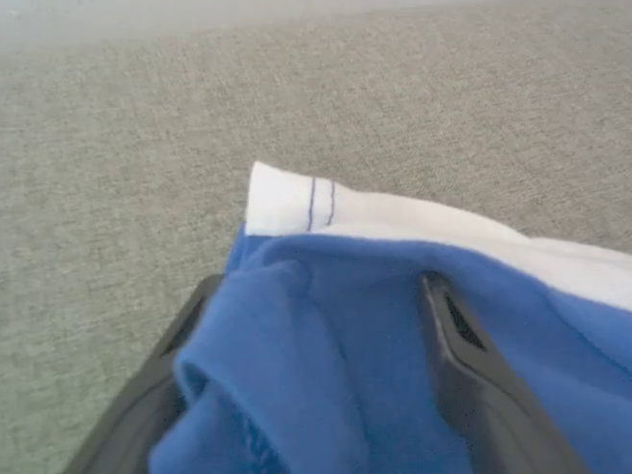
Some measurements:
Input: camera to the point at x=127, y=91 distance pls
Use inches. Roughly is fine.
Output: About 6 inches
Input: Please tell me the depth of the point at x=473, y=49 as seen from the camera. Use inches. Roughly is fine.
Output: About 8 inches
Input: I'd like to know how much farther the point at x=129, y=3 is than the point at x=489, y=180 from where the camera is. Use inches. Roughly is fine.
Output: About 5 inches
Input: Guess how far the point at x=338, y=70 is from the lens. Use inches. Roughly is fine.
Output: About 7 inches
